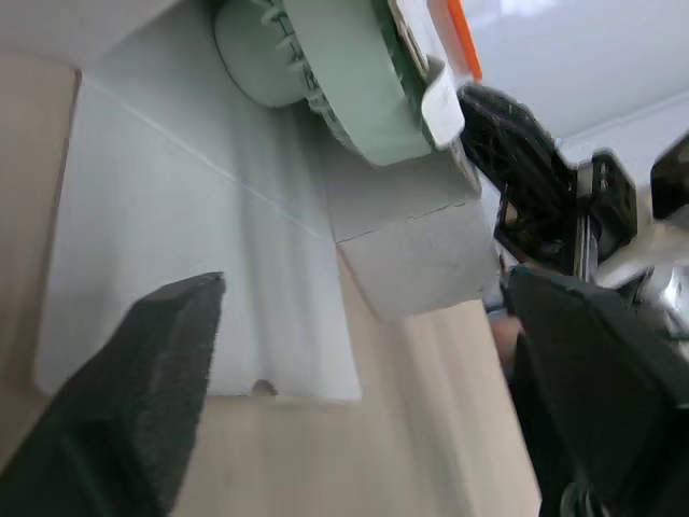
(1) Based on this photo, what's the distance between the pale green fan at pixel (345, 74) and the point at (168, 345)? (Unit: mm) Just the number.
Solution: 108
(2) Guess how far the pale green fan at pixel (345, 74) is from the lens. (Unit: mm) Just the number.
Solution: 139
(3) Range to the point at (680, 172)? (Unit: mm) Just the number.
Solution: 177
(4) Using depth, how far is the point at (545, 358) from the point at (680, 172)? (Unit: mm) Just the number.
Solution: 148
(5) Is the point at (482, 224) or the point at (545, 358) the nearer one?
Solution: point at (545, 358)
